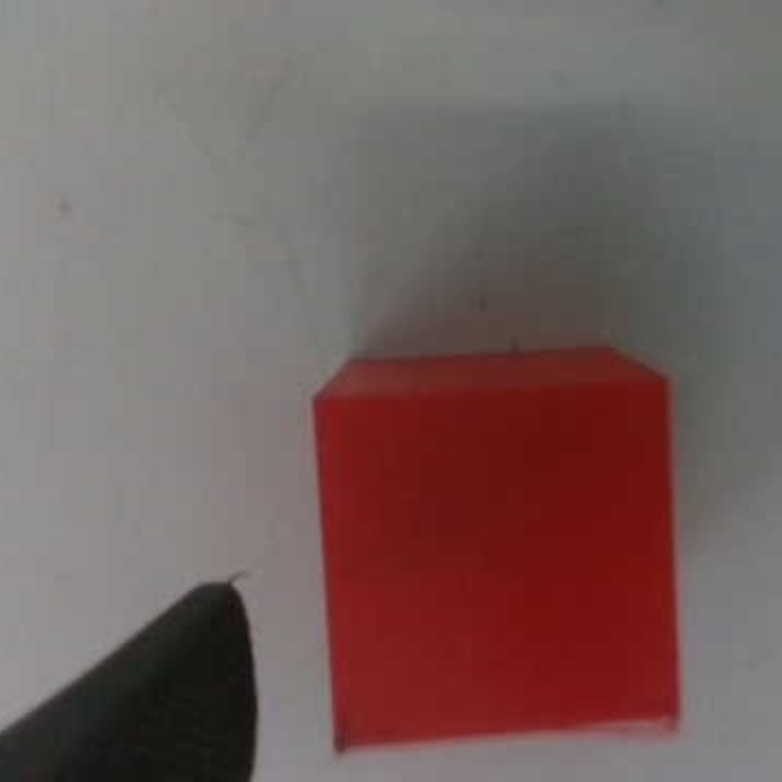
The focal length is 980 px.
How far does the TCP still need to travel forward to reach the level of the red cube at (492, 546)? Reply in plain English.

The gripper's remaining advance to be level with the red cube at (492, 546) is 0.5 in.

